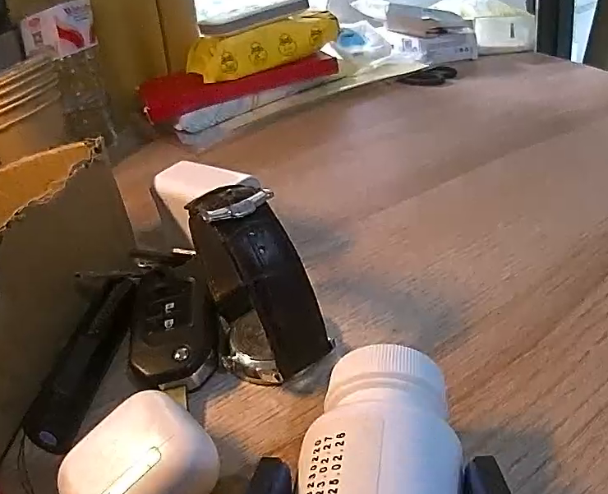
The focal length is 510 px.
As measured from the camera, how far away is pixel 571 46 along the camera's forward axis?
977 mm

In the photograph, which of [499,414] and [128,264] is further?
[128,264]

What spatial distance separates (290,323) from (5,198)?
20.8 cm

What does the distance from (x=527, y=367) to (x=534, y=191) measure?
0.448 ft

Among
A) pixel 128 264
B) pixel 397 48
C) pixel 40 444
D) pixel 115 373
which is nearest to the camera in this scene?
pixel 40 444

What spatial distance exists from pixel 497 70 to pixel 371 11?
0.164 meters

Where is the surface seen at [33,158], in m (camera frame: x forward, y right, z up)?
(0.251, -0.151, 0.054)

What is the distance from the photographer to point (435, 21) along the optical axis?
48.7cm

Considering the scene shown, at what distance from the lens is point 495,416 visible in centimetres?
15.1

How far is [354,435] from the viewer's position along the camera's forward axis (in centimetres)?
10.4

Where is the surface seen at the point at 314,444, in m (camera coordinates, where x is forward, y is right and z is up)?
(0.109, 0.002, -0.044)

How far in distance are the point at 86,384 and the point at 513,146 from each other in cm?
29.1

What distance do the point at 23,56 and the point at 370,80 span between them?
32.5 centimetres

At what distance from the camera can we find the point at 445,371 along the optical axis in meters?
0.171

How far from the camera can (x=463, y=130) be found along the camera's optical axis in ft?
1.163

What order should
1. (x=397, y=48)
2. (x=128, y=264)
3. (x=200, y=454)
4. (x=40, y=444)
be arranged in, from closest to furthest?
(x=200, y=454) → (x=40, y=444) → (x=128, y=264) → (x=397, y=48)

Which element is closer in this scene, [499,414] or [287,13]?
[499,414]

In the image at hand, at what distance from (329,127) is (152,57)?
0.237 m

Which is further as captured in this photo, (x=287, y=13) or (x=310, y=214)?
(x=287, y=13)

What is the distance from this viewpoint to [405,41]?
509 mm

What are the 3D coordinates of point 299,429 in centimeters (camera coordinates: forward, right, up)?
(16.2, -0.2, -6.1)

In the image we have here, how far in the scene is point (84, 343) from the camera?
196mm

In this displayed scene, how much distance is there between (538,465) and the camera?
132mm
